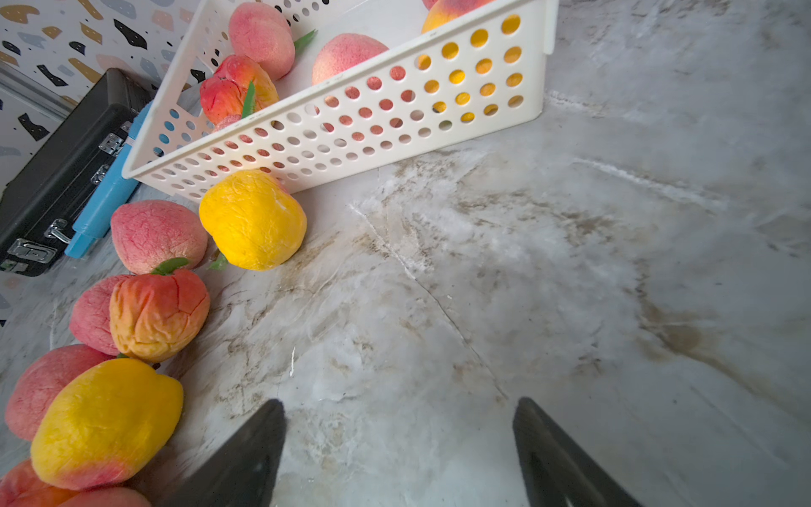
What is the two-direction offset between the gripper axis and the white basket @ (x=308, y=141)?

6.7 cm left and 6.3 cm up should do it.

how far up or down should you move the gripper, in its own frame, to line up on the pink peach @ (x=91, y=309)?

The up/down move of the end effector in its own frame that lines it up with the pink peach @ (x=91, y=309) is 5.0 cm down.

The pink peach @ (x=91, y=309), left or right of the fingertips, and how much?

It's 24.5 cm left.

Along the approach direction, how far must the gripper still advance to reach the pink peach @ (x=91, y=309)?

That'd be 11.7 cm.

